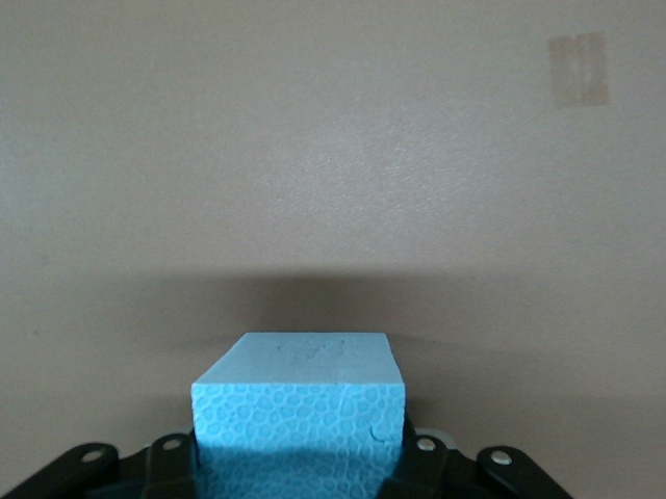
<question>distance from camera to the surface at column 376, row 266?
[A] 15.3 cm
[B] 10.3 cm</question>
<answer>A</answer>
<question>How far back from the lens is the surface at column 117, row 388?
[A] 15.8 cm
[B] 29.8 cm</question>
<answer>A</answer>
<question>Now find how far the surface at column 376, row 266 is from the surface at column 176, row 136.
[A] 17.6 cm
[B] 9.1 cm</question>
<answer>B</answer>
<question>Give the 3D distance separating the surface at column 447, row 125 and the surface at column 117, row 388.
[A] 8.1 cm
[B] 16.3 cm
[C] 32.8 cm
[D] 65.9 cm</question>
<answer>B</answer>
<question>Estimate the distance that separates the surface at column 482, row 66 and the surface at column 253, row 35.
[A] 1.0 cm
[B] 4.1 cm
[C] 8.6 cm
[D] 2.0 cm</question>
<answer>C</answer>
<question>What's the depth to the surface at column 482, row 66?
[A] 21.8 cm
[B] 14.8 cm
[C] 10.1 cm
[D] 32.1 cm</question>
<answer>B</answer>
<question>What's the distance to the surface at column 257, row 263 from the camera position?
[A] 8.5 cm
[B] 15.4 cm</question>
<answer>B</answer>
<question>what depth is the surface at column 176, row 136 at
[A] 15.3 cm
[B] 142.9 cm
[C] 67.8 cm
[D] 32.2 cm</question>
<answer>A</answer>
